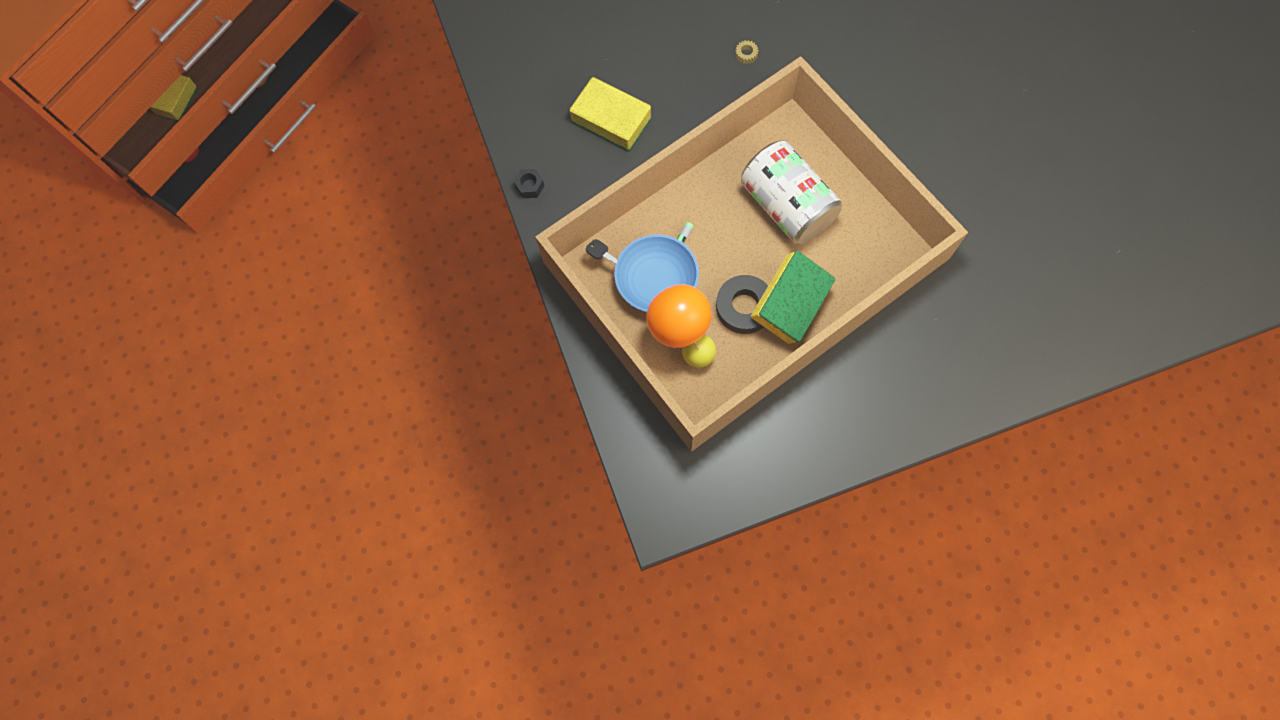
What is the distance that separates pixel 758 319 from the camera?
1.103m

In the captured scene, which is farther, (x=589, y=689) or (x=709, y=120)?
(x=589, y=689)

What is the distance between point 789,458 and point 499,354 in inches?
36.63

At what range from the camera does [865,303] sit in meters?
1.066

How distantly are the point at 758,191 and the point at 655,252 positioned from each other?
144mm

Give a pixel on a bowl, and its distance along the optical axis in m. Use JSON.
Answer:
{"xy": [654, 268], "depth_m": 1.159}

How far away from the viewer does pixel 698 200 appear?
1191 millimetres

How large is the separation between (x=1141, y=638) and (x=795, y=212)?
1.145 m

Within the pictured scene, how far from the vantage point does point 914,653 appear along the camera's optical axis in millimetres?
1700

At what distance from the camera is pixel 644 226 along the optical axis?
3.877 feet

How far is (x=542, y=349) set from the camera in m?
1.894

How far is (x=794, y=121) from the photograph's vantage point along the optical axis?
1.221 m

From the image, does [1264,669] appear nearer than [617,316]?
No

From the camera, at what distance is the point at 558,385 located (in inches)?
73.65

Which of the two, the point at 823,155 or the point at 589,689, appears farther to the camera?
the point at 589,689

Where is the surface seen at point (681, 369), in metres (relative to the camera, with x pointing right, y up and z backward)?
(0.049, -0.011, -1.124)

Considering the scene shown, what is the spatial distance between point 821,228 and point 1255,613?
121.5cm

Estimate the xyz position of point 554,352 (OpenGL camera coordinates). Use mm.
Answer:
(-171, 15, -1892)
